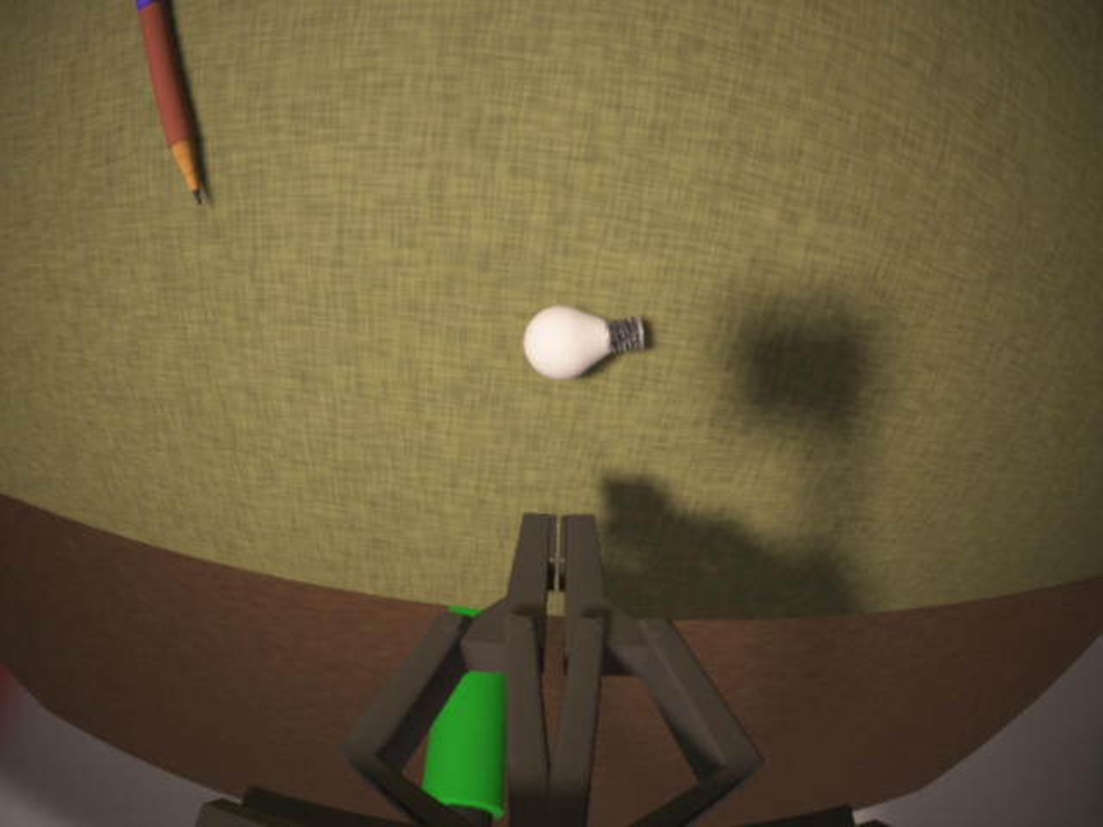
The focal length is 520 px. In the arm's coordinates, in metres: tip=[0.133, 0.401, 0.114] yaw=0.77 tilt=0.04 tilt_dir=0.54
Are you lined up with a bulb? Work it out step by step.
Bulb: pixel (576, 340)
Spot straight below the gripper: (555, 411)
Gap right in the picture ≈ 0.006 m
Gap up in the picture ≈ 0.039 m
Picture right, in the arm's axes = (cos(yaw), sin(yaw)) = (cos(0.77), sin(0.77)) = (0.718, 0.696)
Picture up, in the arm's axes = (-sin(yaw), cos(yaw)) = (-0.696, 0.718)
Move = gap right × picture right + gap up × picture up = 0.006 × (0.718, 0.696) + 0.039 × (-0.696, 0.718) = (-0.023, 0.032) m
New position = tip + move = (0.133, 0.401) + (-0.023, 0.032) = (0.110, 0.433) m
Distance to move = √((-0.023)² + 0.032²) = 0.039 m
Lined up (within 0.02 m)? 0.039 ≥ 0.02, so no
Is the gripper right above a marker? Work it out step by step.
Marker: pixel (169, 88)
Spot straight below the gripper: (555, 411)
Gap right in the picture ≈ -0.137 m
Gap up in the picture ≈ 0.136 m
Picture right, in the arm's axes = (cos(yaw), sin(yaw)) = (cos(0.77), sin(0.77)) = (0.718, 0.696)
Picture up, in the arm's axes = (-sin(yaw), cos(yaw)) = (-0.696, 0.718)
Move = gap right × picture right + gap up × picture up = -0.137 × (0.718, 0.696) + 0.136 × (-0.696, 0.718) = (-0.193, 0.002) m
New position = tip + move = (0.133, 0.401) + (-0.193, 0.002) = (-0.060, 0.403) m
Distance to move = √((-0.193)² + 0.002²) = 0.193 m
Lined up (within 0.02 m)? 0.193 ≥ 0.02, so no
